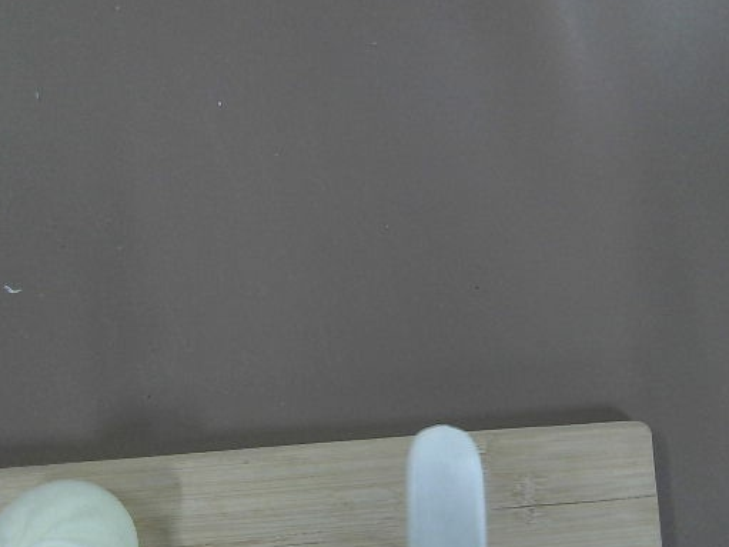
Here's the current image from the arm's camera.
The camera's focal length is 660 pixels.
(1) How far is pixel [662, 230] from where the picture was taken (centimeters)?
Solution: Around 33.1 cm.
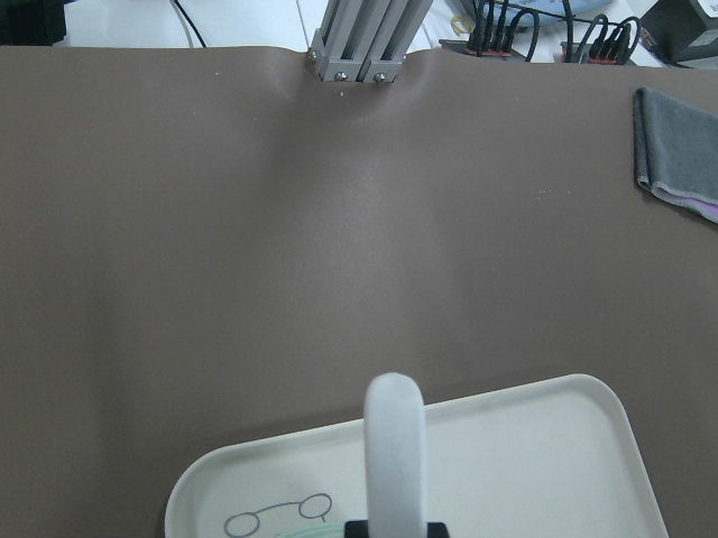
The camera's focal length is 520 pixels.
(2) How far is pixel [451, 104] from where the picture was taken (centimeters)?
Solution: Around 43.9 cm.
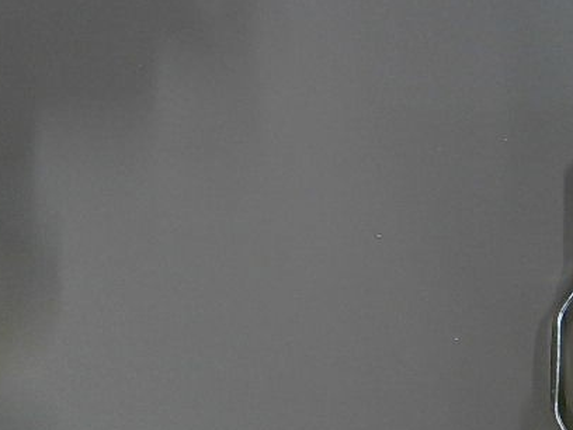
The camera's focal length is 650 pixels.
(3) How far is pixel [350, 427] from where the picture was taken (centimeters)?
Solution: Around 34.4 cm.
